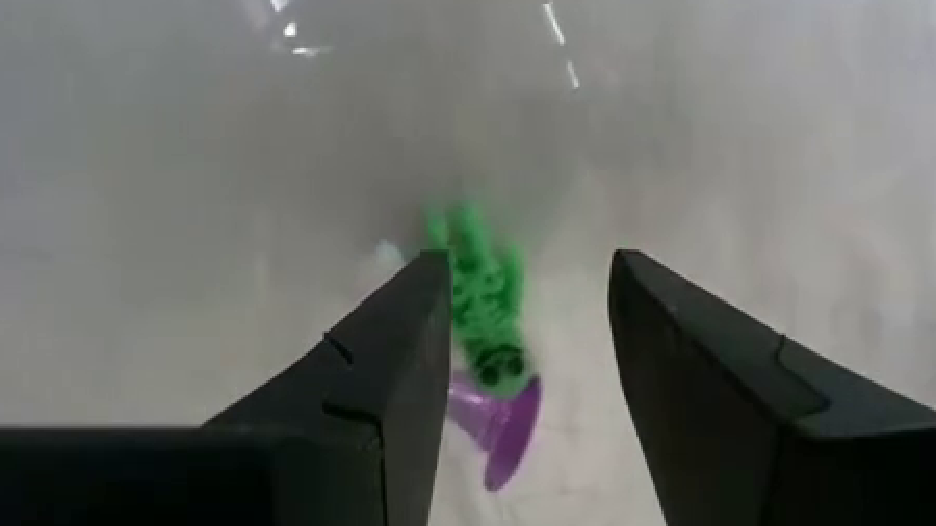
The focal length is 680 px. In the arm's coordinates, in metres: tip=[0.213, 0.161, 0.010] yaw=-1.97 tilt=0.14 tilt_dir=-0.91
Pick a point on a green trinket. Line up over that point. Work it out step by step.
Green trinket: pixel (485, 294)
Going straight down, the gripper lands at: (532, 250)
Offset right in the picture ≈ -0.010 m
Offset up in the picture ≈ -0.005 m
Picture right, in the arm's axes = (cos(yaw), sin(yaw)) = (cos(-1.97), sin(-1.97)) = (-0.389, -0.921)
Picture up, in the arm's axes = (-sin(yaw), cos(yaw)) = (0.921, -0.389)
Move = offset right × picture right + offset up × picture up = -0.010 × (-0.389, -0.921) + (-0.005) × (0.921, -0.389) = (-0.001, 0.011) m
Goal = tip + move = (0.213, 0.161) + (-0.001, 0.011) = (0.212, 0.172) m
Distance to move = √((-0.001)² + 0.011²) = 0.011 m
Lined up before moving (within 0.02 m)? 0.011 < 0.02, so yes
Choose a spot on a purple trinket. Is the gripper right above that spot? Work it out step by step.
Purple trinket: pixel (502, 425)
Going straight down, the gripper lands at: (532, 250)
Offset right in the picture ≈ -0.006 m
Offset up in the picture ≈ -0.034 m
Picture right, in the arm's axes = (cos(yaw), sin(yaw)) = (cos(-1.97), sin(-1.97)) = (-0.389, -0.921)
Picture up, in the arm's axes = (-sin(yaw), cos(yaw)) = (0.921, -0.389)
Move = offset right × picture right + offset up × picture up = -0.006 × (-0.389, -0.921) + (-0.034) × (0.921, -0.389) = (-0.029, 0.019) m
Goal = tip + move = (0.213, 0.161) + (-0.029, 0.019) = (0.184, 0.180) m
Distance to move = √((-0.029)² + 0.019²) = 0.035 m
Lined up (within 0.02 m)? 0.035 ≥ 0.02, so no
